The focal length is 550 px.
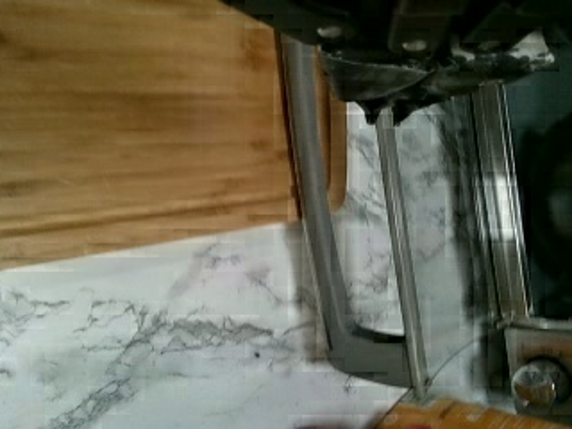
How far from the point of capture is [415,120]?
45.9 centimetres

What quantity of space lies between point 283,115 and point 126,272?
0.138 meters

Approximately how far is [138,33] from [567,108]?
0.423m

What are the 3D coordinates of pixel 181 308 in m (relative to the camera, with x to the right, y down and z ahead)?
(-0.061, 0.055, 0.325)

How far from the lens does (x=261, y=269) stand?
1.182 ft

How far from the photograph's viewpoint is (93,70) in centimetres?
28.6

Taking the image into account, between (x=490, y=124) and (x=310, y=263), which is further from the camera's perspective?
(x=490, y=124)

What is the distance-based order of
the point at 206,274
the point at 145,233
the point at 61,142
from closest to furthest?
1. the point at 61,142
2. the point at 145,233
3. the point at 206,274

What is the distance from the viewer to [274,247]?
14.45 inches

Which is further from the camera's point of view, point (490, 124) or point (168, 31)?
point (490, 124)

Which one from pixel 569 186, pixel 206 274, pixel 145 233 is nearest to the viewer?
pixel 145 233

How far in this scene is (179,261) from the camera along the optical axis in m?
0.327

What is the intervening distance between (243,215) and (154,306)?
2.91 inches

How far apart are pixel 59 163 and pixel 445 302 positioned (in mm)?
329

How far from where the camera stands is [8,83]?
0.262 meters

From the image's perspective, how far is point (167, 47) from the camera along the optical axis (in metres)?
0.311

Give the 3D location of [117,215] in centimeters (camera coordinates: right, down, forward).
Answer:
(-8.8, 0.0, 28.8)

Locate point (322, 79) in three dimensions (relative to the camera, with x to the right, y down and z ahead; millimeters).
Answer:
(25, -93, 378)

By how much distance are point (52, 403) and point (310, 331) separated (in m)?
0.167

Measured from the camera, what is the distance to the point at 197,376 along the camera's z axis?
32.8cm

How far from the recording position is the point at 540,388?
0.414m

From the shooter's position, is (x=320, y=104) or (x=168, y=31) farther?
(x=320, y=104)
